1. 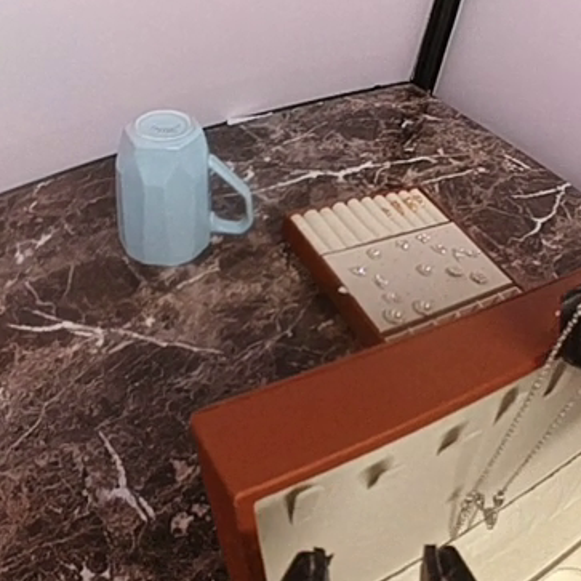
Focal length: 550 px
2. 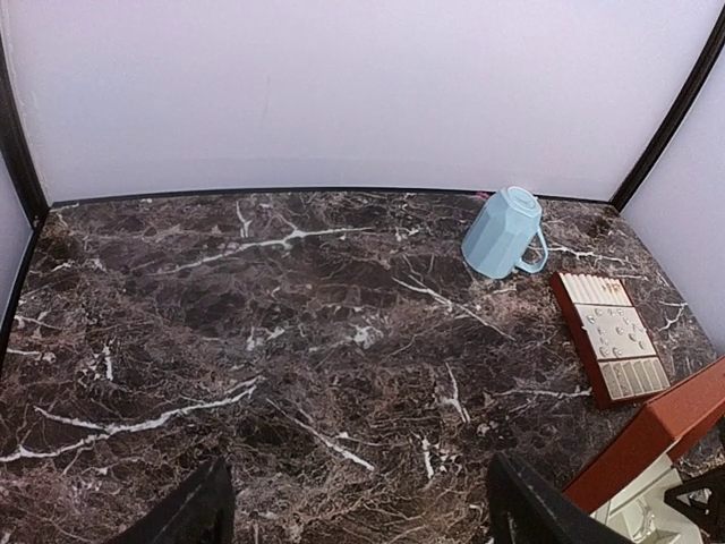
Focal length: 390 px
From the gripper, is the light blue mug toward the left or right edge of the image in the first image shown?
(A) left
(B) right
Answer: A
